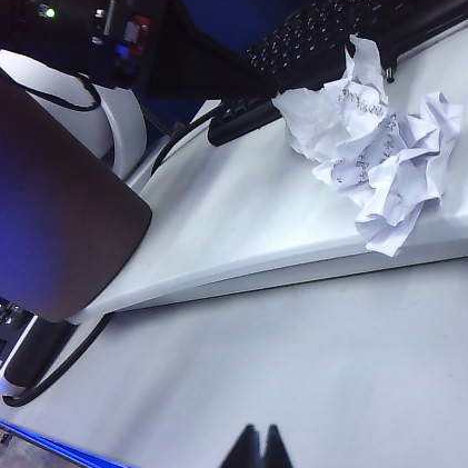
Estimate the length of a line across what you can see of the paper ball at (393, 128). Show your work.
Physical size ≈ 7.4 cm
Endpoints: (326, 184), (438, 92)
Size in the image = sqrt((438 - 326)^2 + (184 - 92)^2) = 145 px
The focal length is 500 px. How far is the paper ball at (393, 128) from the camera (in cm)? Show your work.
Depth = focal length * physical size / size in the image = 500 * 7.4 / 145 = 25.5 cm
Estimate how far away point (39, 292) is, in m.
0.497
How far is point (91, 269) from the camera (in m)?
0.501
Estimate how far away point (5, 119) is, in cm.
44.9
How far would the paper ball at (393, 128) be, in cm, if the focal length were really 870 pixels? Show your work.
Depth = focal length * physical size / size in the image = 870 * 7.4 / 145 = 44.4 cm
